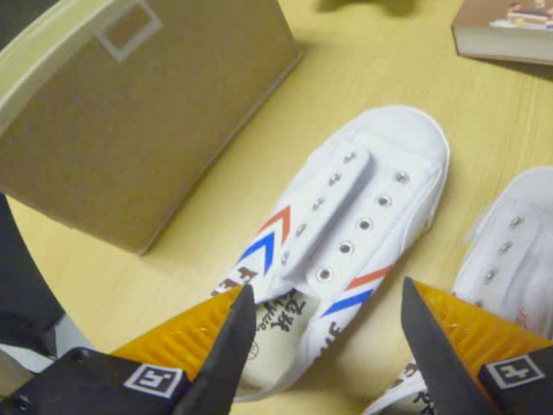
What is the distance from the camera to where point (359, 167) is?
0.582ft

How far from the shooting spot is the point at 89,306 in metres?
0.289

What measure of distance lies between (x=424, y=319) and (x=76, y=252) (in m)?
0.343

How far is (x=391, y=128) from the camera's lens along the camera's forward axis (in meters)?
0.195

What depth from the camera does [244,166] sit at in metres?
0.284

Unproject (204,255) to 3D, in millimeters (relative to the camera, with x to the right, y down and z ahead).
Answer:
(-58, 45, 263)

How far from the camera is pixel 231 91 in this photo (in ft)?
0.889

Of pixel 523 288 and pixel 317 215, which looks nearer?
pixel 523 288

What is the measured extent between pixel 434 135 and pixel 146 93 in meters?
0.192

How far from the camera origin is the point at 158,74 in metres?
0.205

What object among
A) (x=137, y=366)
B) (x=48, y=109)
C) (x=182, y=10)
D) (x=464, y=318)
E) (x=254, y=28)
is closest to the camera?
(x=137, y=366)

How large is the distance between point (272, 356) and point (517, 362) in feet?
0.423

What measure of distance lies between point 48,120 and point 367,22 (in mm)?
335

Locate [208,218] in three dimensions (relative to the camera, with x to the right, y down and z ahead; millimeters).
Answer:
(-57, 12, 276)

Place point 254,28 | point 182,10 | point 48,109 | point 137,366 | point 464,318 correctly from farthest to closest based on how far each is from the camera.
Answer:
point 254,28 → point 182,10 → point 48,109 → point 464,318 → point 137,366

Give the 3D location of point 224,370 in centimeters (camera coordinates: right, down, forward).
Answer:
(-1.9, 6.3, 9.9)

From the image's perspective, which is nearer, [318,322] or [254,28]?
[318,322]

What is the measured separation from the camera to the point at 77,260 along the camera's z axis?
1.035 ft

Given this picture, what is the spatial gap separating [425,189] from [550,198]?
2.87 inches

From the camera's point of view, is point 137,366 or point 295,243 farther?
point 295,243

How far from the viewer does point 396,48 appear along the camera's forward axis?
28.0 centimetres

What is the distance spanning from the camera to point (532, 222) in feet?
0.437

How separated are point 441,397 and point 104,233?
9.74 inches
